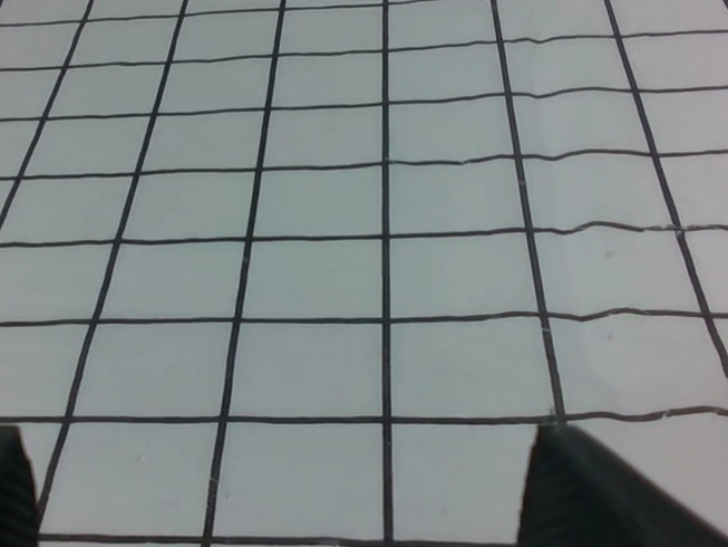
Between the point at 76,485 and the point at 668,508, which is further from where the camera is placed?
the point at 76,485

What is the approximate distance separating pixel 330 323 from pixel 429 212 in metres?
0.061

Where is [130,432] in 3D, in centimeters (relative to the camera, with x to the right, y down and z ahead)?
(-6.9, 4.7, 29.3)

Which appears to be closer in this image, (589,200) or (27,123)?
(589,200)

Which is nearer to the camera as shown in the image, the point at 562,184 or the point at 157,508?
the point at 157,508

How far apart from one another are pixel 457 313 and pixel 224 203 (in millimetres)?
98

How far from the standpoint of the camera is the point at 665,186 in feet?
1.186

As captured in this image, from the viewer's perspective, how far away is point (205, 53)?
43.9 cm

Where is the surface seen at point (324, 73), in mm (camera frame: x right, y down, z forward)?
(-16, -85, 424)

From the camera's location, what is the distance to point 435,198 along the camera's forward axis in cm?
36.3

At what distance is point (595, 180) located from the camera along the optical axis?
1.195 feet

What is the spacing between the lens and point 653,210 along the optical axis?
0.352 m

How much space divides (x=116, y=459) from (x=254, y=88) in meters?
0.187

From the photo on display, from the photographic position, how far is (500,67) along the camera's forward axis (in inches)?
16.49

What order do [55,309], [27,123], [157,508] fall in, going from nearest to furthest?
[157,508] → [55,309] → [27,123]

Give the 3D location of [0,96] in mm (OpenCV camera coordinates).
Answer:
(-158, -77, 423)

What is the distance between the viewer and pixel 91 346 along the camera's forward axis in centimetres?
31.8

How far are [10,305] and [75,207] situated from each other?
0.169 ft

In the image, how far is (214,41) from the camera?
446 mm

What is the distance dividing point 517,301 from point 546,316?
0.010m

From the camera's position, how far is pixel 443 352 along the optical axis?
31.1 centimetres

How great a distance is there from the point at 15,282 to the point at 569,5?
26.6 centimetres

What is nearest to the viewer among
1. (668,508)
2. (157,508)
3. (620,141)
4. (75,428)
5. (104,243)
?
(668,508)
